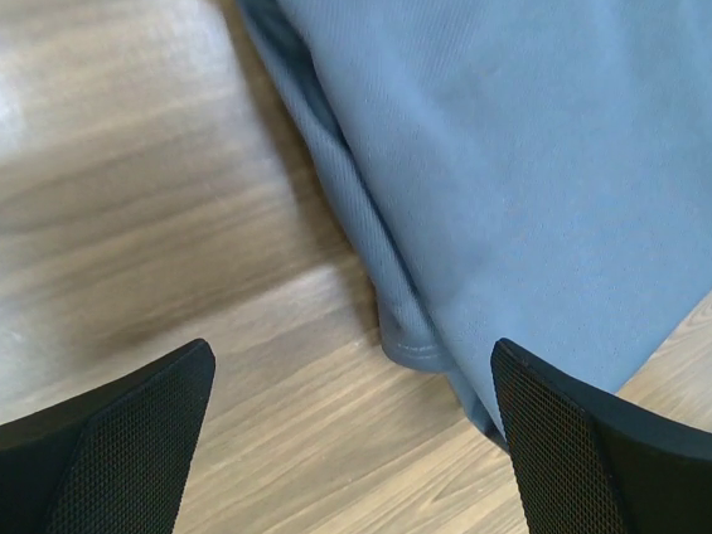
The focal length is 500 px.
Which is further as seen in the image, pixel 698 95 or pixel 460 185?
pixel 698 95

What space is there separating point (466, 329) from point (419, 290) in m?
0.027

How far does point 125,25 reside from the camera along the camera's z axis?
131mm

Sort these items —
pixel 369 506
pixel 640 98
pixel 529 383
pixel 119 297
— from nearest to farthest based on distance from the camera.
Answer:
pixel 529 383
pixel 119 297
pixel 640 98
pixel 369 506

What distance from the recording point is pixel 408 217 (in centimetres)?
15.3

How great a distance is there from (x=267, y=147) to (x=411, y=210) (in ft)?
0.164

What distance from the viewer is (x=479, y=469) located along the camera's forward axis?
0.892ft

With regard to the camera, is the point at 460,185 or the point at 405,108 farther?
the point at 460,185

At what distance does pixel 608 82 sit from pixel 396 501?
0.702 feet

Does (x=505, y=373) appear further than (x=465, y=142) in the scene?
No

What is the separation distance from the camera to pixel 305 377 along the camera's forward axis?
196 mm

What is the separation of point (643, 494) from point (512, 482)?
10.13 inches

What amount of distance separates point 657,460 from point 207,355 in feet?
0.382

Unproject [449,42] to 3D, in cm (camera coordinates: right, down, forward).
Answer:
(2.8, -6.8, 15.1)

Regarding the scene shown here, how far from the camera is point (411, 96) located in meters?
0.145

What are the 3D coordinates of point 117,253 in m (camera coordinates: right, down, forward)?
(-0.071, -0.004, 0.149)

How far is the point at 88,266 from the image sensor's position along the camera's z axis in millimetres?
146

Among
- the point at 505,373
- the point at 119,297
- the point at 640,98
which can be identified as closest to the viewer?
the point at 505,373

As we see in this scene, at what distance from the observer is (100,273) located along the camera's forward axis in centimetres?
14.8

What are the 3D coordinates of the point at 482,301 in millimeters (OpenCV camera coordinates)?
(47, 13, 184)

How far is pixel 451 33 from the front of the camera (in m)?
0.150

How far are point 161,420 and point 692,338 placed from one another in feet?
1.200

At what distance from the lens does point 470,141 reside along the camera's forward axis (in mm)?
163
